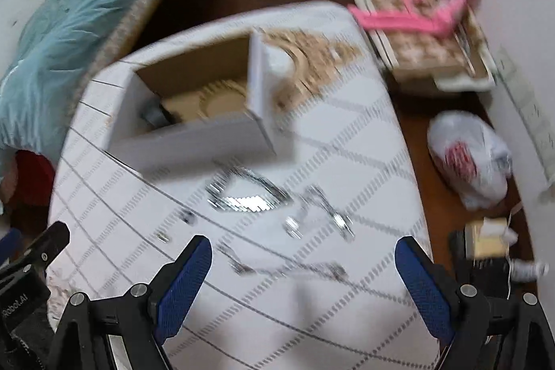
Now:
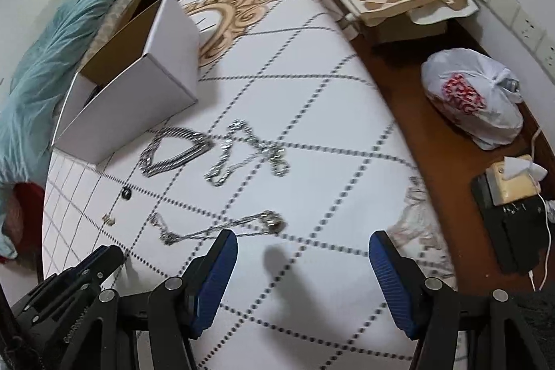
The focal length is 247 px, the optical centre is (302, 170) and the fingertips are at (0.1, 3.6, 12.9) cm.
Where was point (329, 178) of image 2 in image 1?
[380, 249]
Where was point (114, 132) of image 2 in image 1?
[175, 155]
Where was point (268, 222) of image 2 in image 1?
[334, 271]
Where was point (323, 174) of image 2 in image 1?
[377, 245]
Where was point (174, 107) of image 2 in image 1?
[249, 151]
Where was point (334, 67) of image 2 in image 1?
[392, 158]
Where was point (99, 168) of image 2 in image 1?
[146, 177]
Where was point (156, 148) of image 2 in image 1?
[227, 185]
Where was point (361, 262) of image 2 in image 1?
[392, 304]
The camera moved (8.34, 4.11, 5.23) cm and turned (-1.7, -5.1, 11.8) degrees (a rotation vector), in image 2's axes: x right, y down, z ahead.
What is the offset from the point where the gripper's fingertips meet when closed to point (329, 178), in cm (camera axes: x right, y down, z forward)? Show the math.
In image 1: (380, 249)
Lens distortion: too large to triangulate
Depth by eye ≈ 14.8 cm
Right of the camera = (x − centre x) × depth ÷ focal length = (329 − 302) × 14.8 ÷ 247 = 1.6 cm
Down from the camera = (y − centre y) × depth ÷ focal length = (178 − 170) × 14.8 ÷ 247 = 0.5 cm
From the fingertips = (right, down, depth) − fingertips = (1.6, 0.5, 14.8) − (0.1, 3.6, 12.9) = (1.5, -3.1, 1.9) cm
Would the fingertips close on that exact spot? no
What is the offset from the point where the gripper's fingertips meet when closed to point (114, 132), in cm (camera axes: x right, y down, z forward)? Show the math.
In image 1: (175, 155)
Lens distortion: too large to triangulate
Depth by eye ≈ 19.5 cm
Right of the camera ≈ -19.2 cm
Down from the camera ≈ -3.9 cm
From the fingertips = (right, down, depth) − fingertips = (-19.2, -3.9, 19.5) − (0.1, 3.6, 12.9) = (-19.3, -7.5, 6.6) cm
Would the fingertips close on that exact spot? no
